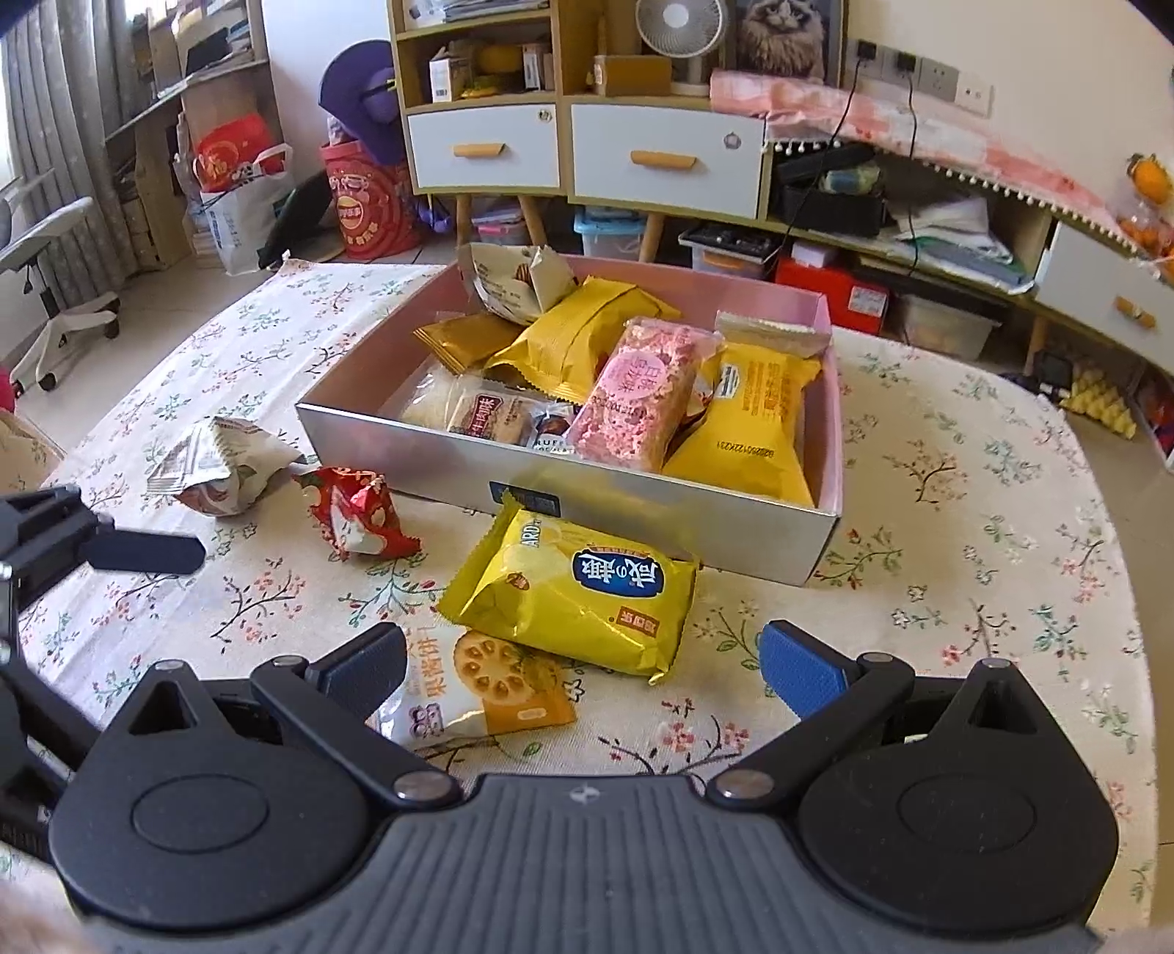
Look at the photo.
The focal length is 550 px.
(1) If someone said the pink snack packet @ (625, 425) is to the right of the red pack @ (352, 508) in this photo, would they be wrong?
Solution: no
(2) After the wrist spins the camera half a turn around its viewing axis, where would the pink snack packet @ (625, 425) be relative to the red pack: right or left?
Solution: left
